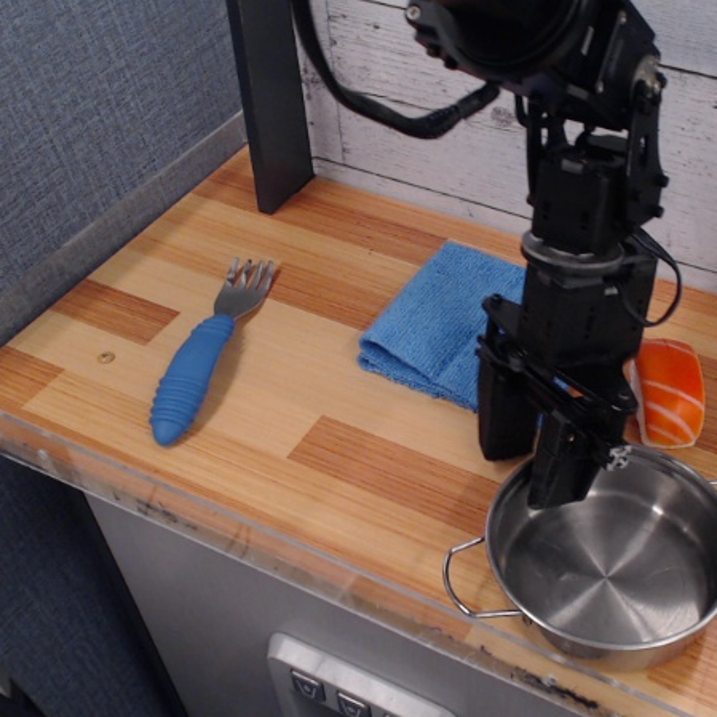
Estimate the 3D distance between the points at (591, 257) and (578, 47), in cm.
8.4
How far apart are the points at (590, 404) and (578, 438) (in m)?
0.014
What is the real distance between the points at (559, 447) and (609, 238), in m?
0.084
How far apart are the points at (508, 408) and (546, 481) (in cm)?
5.0
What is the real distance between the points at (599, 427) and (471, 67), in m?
0.144
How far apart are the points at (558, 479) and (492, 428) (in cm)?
5.2
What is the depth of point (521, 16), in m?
0.263
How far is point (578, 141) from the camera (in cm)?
38.1
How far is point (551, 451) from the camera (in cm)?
38.6
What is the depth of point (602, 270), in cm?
36.7
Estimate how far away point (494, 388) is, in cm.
42.2
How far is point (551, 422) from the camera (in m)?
0.383
